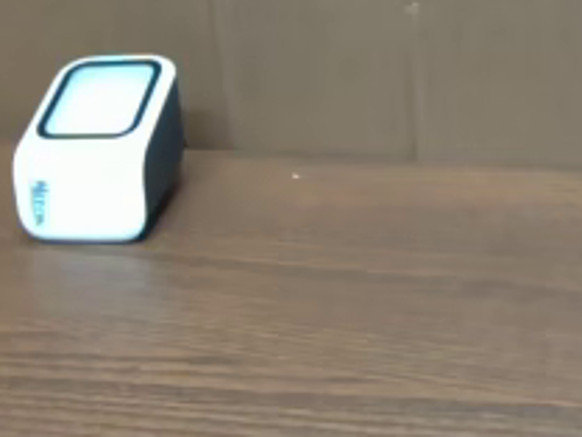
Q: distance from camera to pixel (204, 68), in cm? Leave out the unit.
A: 68.8
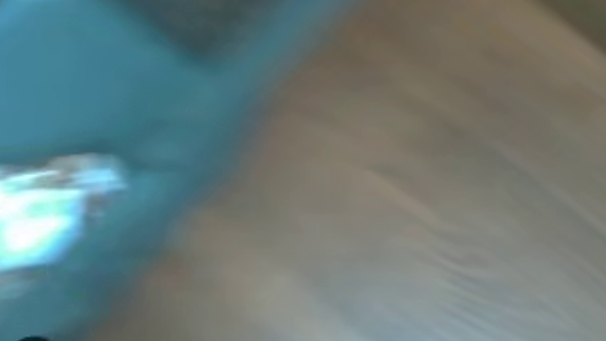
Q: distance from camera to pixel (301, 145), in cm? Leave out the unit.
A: 55.9
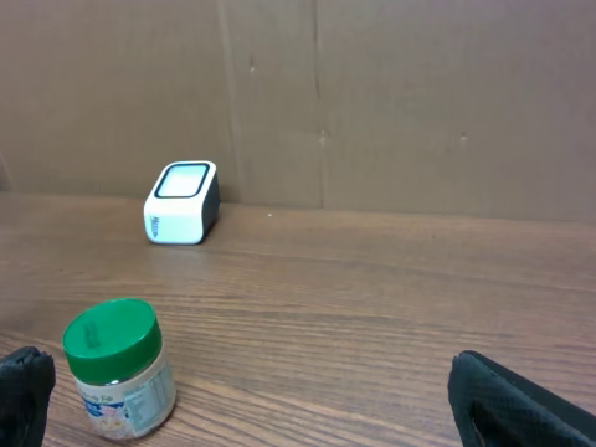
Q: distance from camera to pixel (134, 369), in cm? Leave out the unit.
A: 25.6
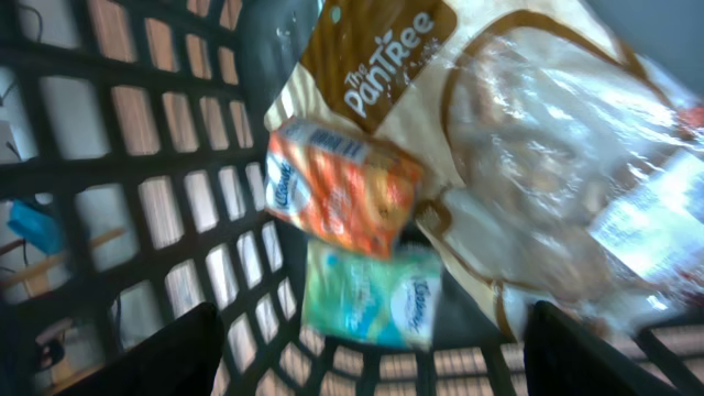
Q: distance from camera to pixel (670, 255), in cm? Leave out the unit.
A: 15.5
